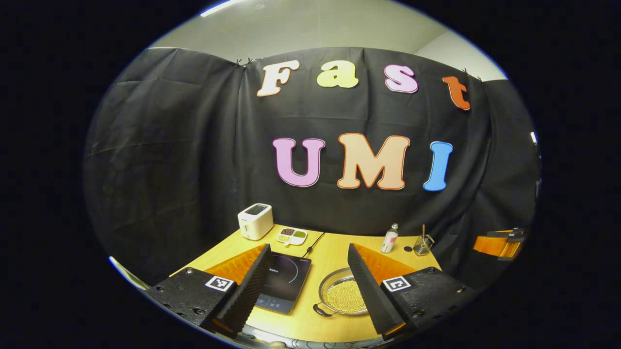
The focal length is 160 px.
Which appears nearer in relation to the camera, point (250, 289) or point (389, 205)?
point (250, 289)

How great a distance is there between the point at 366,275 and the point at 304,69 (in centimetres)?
97.4

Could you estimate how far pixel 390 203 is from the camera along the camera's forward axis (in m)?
0.71

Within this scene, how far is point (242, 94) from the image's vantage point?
831 mm

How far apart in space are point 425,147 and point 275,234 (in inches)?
37.27

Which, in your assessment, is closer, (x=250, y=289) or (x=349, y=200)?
(x=250, y=289)

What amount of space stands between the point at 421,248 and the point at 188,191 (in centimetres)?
128.3

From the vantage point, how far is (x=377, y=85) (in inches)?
23.12

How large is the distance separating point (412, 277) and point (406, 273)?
0.59 inches

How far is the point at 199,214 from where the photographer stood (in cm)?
76.3

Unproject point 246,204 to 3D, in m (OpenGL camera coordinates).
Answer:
(-0.427, -0.199, -0.959)

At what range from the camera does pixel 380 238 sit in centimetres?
74.9

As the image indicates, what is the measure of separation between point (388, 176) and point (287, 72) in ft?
2.79

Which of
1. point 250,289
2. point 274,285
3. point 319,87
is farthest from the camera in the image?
point 319,87

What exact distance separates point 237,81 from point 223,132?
17.22 inches

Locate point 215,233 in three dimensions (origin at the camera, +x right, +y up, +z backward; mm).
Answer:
(-683, -449, -891)

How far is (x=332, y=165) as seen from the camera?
745 millimetres

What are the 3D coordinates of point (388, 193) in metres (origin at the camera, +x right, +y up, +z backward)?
(0.384, -0.085, -0.699)

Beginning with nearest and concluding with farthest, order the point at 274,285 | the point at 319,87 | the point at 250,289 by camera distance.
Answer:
the point at 250,289 < the point at 274,285 < the point at 319,87

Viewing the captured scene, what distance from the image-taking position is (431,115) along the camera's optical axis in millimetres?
546

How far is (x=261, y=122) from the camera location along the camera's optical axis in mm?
834

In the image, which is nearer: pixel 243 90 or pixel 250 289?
pixel 250 289

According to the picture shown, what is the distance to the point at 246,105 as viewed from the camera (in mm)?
839
